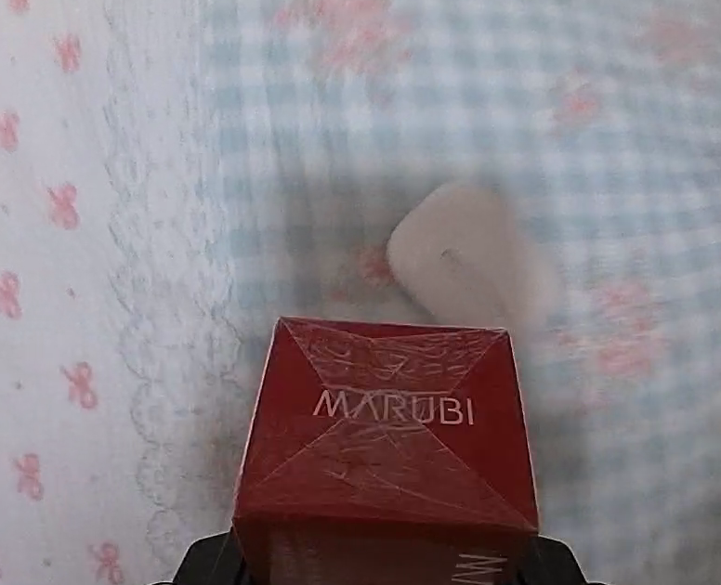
further back: pixel x=255, y=91 or the red MARUBI box @ x=388, y=431 ... pixel x=255, y=91
pixel x=138, y=87 observed depth ... 179 mm
pixel x=632, y=186 camera depth ... 212 mm
Euclidean distance pixel x=133, y=371 to the red MARUBI box @ x=388, y=431 ... 110 mm
depth difference (pixel x=389, y=93 farther than pixel x=133, y=371) ... 29 mm
straight-line distance pixel x=113, y=508 to pixel x=632, y=186 ... 226 mm
pixel x=475, y=264 distance from lens ... 192 mm
pixel x=113, y=508 z distance from camera ... 159 mm
